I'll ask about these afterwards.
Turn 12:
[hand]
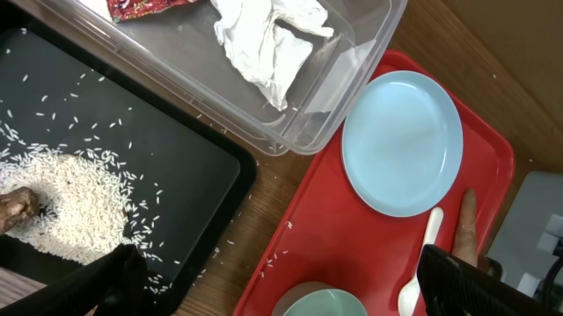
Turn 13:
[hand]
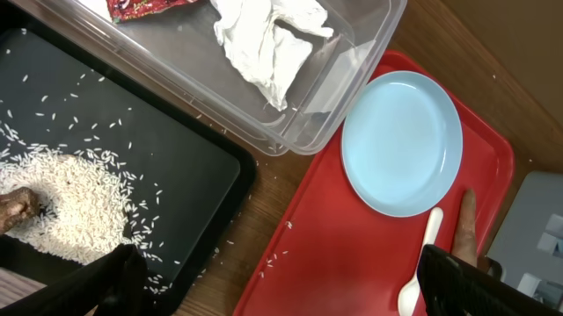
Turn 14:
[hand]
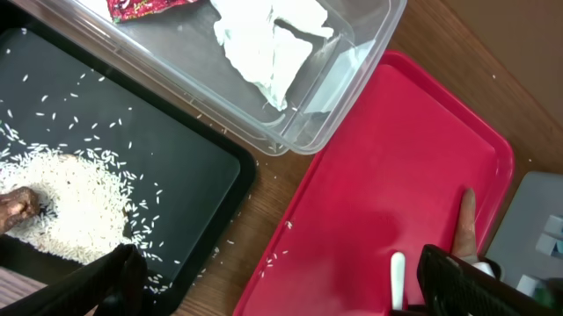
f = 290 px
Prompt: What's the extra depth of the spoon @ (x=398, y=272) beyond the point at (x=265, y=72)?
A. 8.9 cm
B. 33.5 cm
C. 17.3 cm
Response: A. 8.9 cm

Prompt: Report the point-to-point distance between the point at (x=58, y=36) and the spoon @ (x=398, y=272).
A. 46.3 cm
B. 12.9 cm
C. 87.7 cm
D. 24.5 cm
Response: A. 46.3 cm

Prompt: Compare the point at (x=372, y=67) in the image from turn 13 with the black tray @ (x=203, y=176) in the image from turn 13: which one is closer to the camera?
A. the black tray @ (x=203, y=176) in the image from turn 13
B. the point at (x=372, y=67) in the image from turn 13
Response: B. the point at (x=372, y=67) in the image from turn 13

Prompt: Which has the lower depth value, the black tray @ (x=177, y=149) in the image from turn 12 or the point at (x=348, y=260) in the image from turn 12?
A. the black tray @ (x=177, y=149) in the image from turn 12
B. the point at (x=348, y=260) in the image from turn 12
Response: A. the black tray @ (x=177, y=149) in the image from turn 12

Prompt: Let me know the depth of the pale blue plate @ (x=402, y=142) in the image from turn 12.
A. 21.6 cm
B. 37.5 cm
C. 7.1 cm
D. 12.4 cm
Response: B. 37.5 cm

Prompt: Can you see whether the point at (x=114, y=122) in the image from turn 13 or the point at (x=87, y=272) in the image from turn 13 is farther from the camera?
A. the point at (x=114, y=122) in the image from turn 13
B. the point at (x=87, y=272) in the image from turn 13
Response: A. the point at (x=114, y=122) in the image from turn 13

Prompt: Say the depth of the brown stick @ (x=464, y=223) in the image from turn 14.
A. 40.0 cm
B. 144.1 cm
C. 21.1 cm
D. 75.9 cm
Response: A. 40.0 cm

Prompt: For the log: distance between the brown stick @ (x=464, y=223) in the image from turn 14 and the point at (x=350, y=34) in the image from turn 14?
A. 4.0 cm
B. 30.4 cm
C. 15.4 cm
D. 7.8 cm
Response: B. 30.4 cm

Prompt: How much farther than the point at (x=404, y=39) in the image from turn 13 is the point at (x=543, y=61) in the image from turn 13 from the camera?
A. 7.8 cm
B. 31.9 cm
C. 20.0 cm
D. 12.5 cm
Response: A. 7.8 cm

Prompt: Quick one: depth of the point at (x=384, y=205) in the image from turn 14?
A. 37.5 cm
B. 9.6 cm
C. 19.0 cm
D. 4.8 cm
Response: A. 37.5 cm

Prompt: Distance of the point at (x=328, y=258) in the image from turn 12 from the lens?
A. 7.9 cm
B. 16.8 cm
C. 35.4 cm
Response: C. 35.4 cm

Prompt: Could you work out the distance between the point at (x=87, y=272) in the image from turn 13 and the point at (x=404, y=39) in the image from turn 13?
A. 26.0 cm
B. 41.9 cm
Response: B. 41.9 cm

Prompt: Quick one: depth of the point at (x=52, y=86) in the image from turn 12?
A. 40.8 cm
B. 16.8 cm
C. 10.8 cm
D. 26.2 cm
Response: D. 26.2 cm

